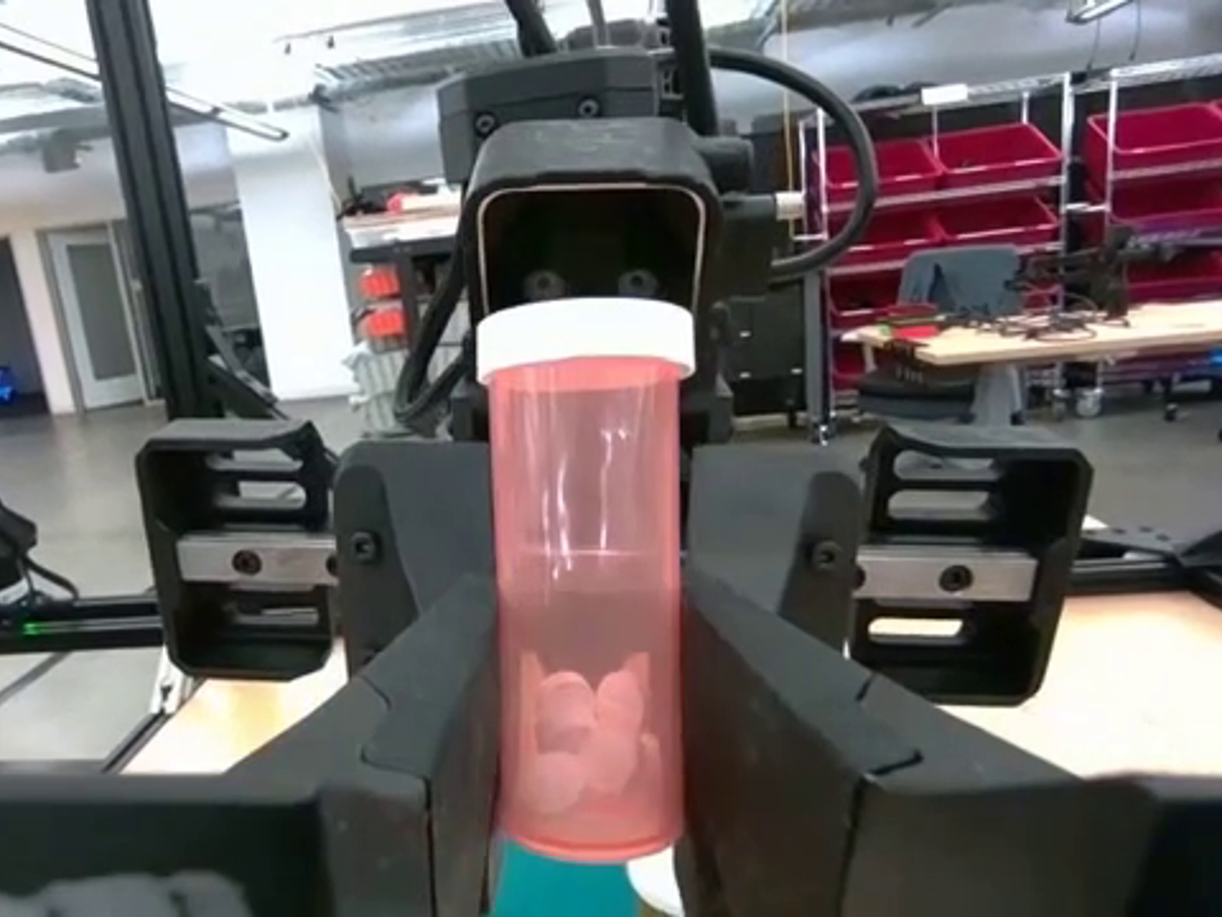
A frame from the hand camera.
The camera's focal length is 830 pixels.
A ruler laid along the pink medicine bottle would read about 6.3cm.
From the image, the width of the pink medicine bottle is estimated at 2.1cm.
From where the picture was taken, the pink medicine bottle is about 9.4cm away.
